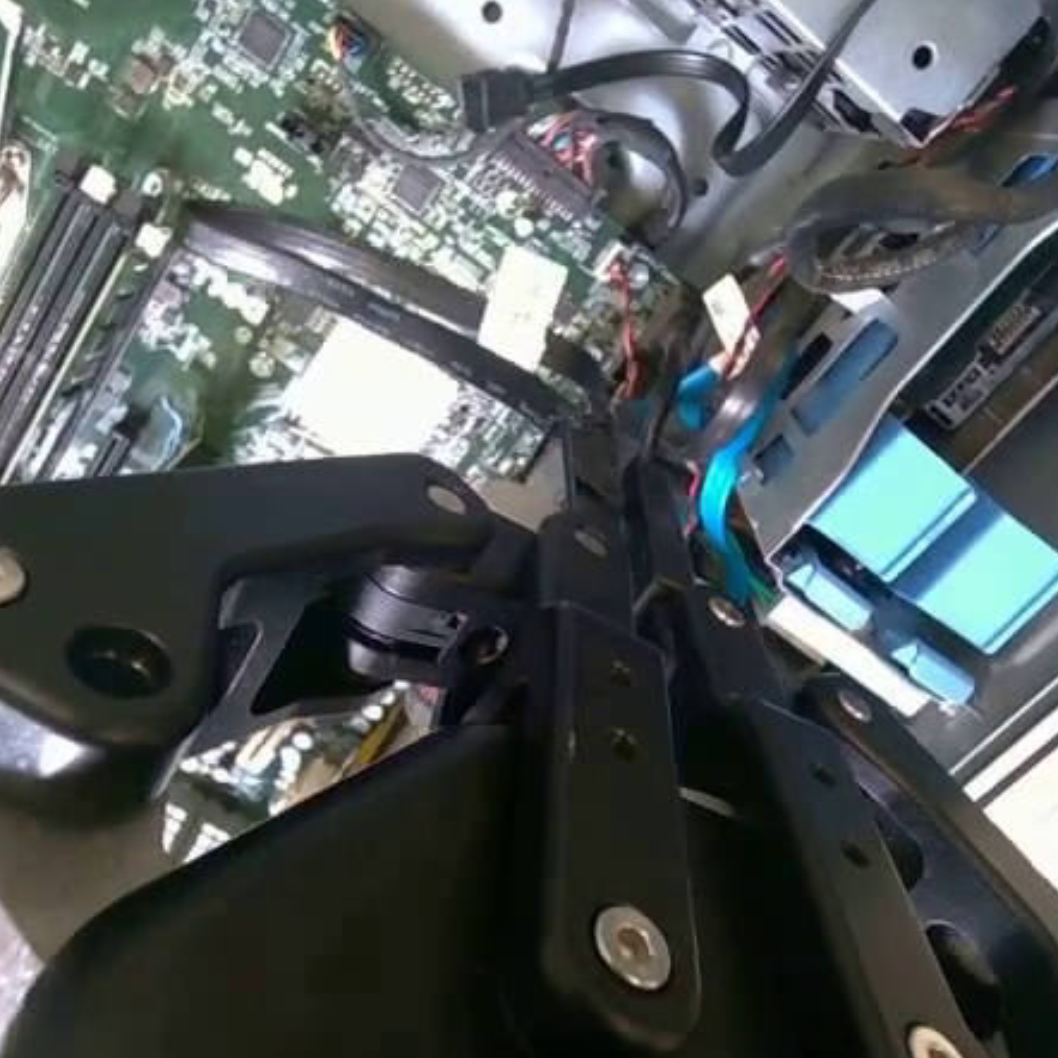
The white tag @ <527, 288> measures 13 millimetres across.
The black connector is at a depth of 257 millimetres.
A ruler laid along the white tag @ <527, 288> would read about 22 millimetres.
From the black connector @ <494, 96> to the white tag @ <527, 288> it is 101 millimetres.
